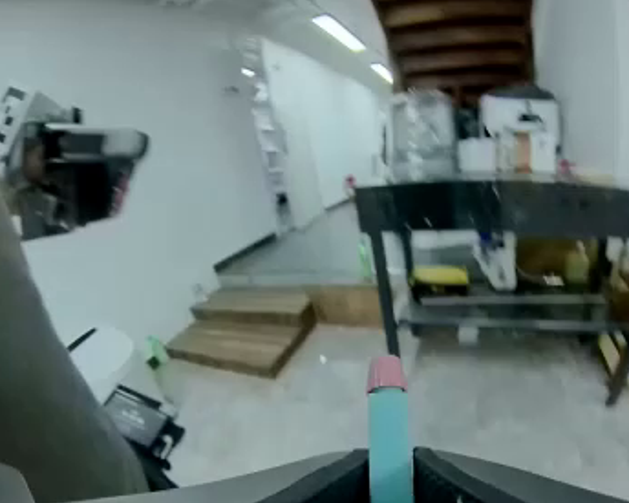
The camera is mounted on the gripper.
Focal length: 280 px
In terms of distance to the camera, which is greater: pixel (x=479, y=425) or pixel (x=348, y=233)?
Pixel (x=348, y=233) is the farther one.

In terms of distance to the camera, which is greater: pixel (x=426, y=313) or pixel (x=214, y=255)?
Pixel (x=214, y=255) is the farther one.

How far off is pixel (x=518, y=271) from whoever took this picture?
Close to 1098 mm.

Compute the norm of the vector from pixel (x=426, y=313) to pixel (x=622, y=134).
~1305 mm

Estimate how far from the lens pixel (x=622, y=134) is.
Around 795 mm.

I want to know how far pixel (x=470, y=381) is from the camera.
983 mm or so.

